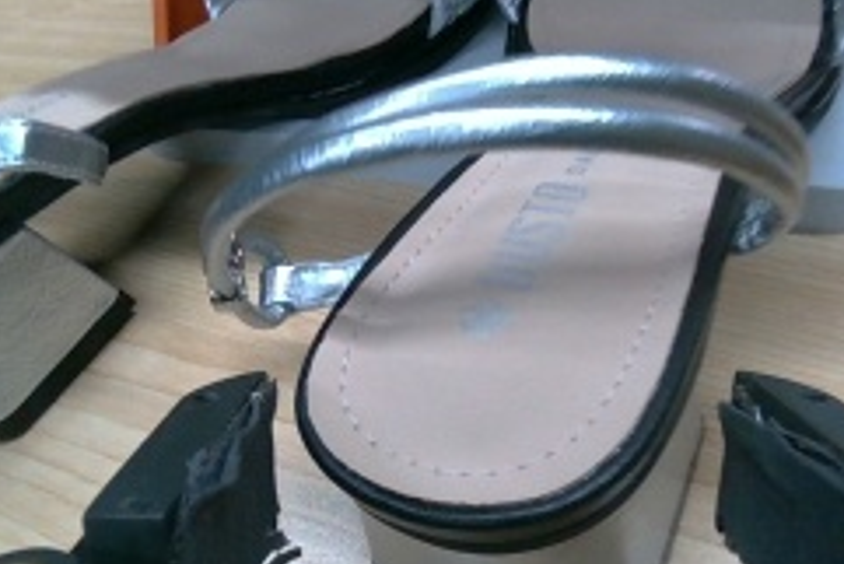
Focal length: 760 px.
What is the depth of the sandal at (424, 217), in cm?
9.2
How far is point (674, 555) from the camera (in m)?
0.131
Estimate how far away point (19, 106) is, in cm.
19.1
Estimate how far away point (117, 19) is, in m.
0.330
